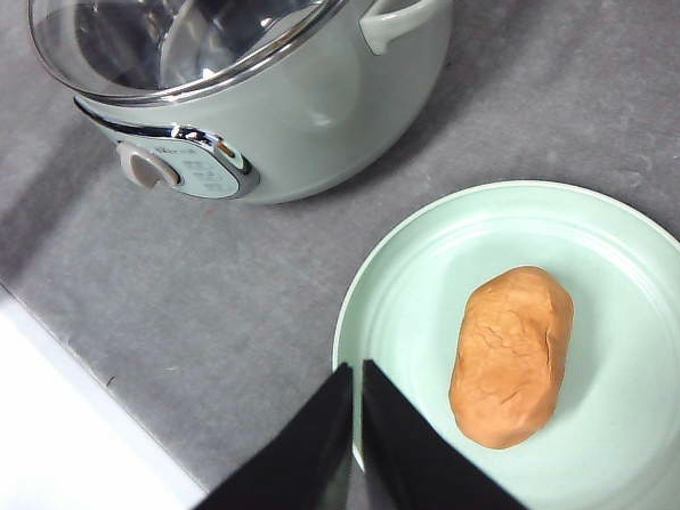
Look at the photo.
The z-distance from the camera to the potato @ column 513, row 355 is 9 inches.
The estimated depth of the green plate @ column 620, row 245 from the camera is 11 inches.
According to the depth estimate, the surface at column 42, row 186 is 19 inches from the camera.
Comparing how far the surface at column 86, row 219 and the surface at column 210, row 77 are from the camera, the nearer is the surface at column 210, row 77.
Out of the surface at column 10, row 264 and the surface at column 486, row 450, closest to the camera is the surface at column 486, row 450.
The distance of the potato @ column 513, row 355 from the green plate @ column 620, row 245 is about 4 inches.
